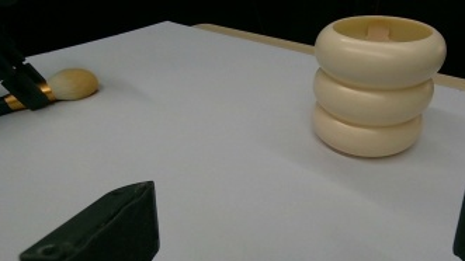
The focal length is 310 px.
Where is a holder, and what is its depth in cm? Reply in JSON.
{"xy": [377, 84], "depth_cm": 22.6}
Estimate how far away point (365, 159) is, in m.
0.27
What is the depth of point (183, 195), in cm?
24.3
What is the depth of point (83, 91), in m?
0.38
